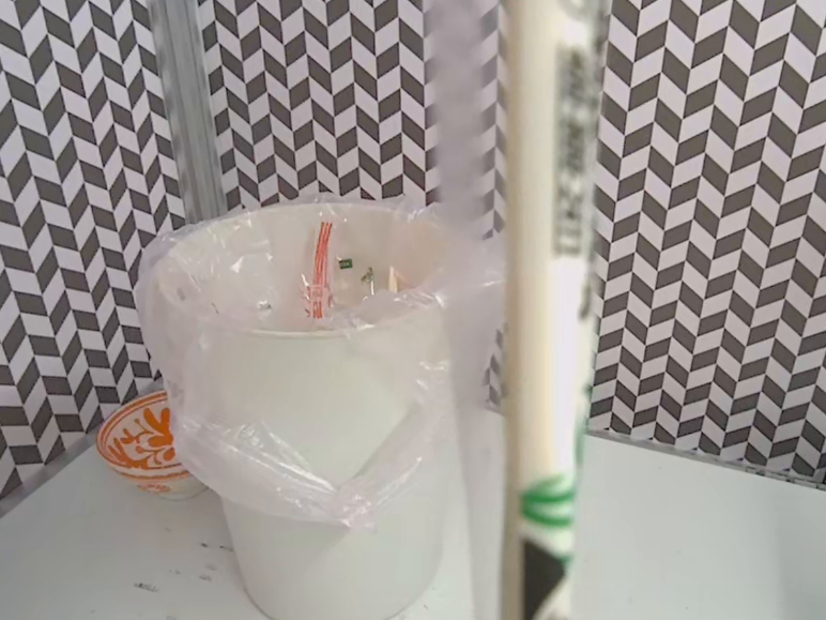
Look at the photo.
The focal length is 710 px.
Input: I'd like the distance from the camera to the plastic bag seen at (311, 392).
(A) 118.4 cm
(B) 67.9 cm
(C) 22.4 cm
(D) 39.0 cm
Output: (D)
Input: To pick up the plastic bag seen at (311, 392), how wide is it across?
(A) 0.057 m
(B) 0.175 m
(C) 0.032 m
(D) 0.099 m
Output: (B)
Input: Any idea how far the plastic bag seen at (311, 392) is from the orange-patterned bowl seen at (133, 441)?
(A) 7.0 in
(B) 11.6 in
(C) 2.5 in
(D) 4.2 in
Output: (B)
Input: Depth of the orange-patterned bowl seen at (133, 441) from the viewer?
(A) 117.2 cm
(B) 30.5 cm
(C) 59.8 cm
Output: (C)
